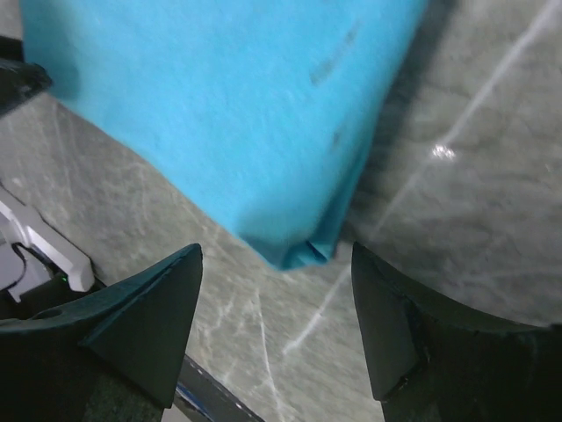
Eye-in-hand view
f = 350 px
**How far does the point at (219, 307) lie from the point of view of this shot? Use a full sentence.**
From where the picture was taken, the point at (219, 307) is about 25.3 cm away.

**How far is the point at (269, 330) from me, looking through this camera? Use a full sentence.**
Along the camera's viewing axis, the point at (269, 330) is 22.3 cm out.

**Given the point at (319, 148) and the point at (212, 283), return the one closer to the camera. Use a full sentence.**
In the depth comparison of the point at (319, 148) and the point at (212, 283), the closer one is the point at (319, 148).

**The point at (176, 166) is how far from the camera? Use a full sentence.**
Looking through the camera, the point at (176, 166) is about 18.8 cm away.

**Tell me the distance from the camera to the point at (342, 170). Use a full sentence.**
The distance between the lens and the point at (342, 170) is 11.7 cm.

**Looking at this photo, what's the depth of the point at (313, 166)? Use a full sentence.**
The scene depth at the point at (313, 166) is 12.3 cm.

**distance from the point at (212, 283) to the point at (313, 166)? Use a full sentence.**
The point at (313, 166) lies at a distance from the point at (212, 283) of about 15.3 cm.

